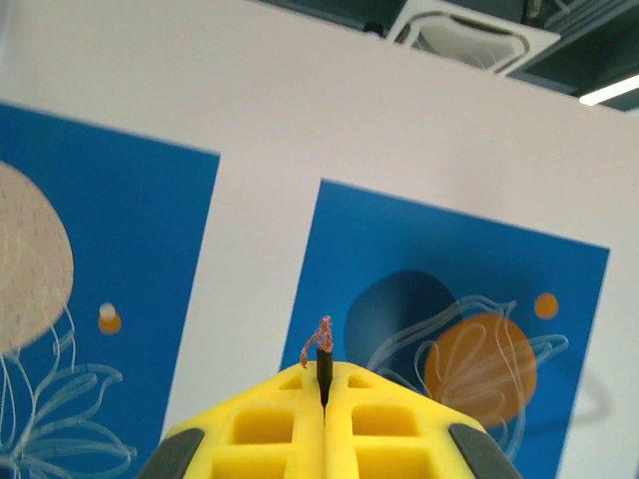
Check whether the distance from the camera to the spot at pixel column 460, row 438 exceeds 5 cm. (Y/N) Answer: Y.
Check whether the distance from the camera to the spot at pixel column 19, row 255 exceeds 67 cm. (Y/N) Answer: N.
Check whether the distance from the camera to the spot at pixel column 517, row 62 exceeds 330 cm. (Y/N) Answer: N.
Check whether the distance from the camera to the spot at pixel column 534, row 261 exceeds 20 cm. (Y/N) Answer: Y.
